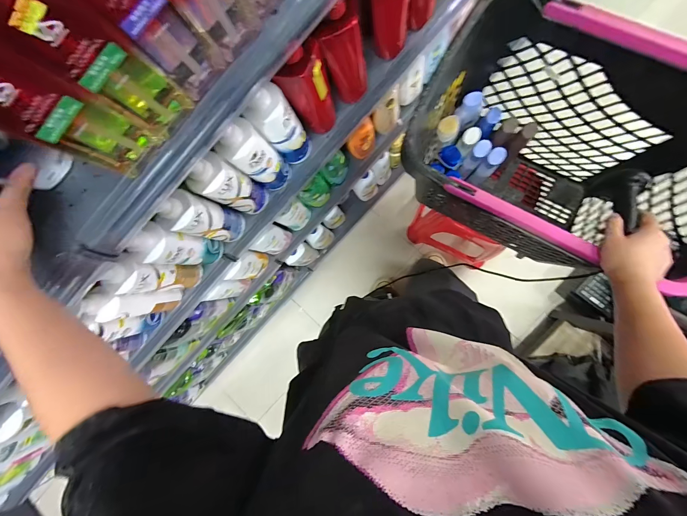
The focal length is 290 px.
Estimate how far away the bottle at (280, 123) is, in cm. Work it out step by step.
Endpoints: (253, 94), (309, 153)
True span: about 16.1 cm
Span in the image = sqrt((309 - 253)^2 + (153 - 94)^2) = 81 px
Distance from the camera = focal length * true span / span in the image = 290 * 16.1 / 81 = 57.6 cm
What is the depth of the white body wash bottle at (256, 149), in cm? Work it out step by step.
Endpoints: (223, 131), (287, 180)
True span: about 16.1 cm
Span in the image = sqrt((287 - 223)^2 + (180 - 131)^2) = 81 px
Distance from the camera = focal length * true span / span in the image = 290 * 16.1 / 81 = 57.6 cm
